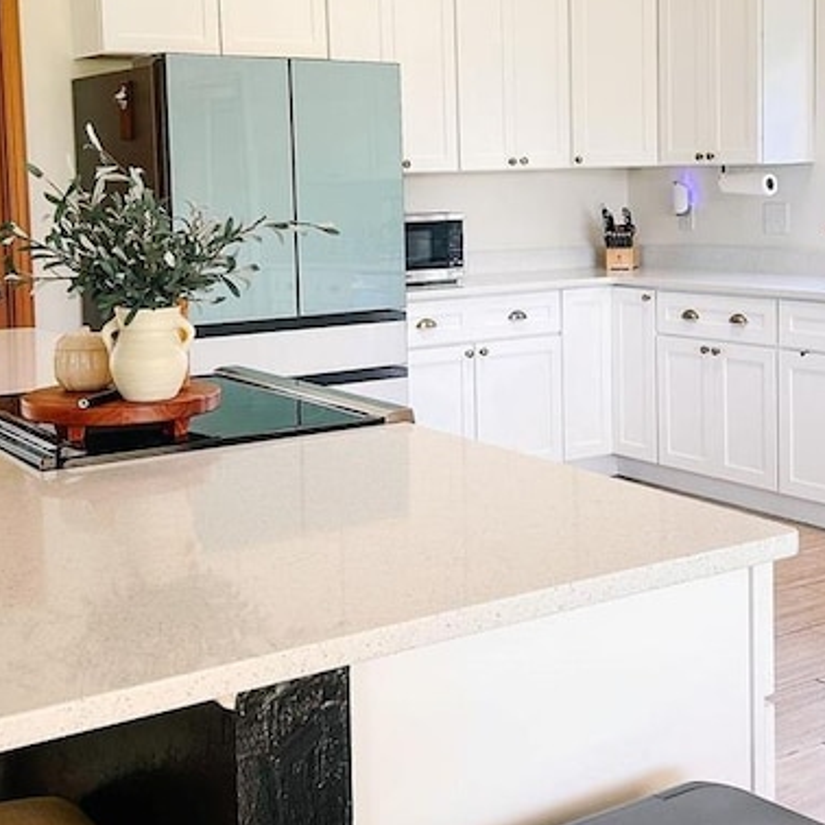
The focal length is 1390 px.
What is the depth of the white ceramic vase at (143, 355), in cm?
214.3
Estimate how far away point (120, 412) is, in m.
2.14
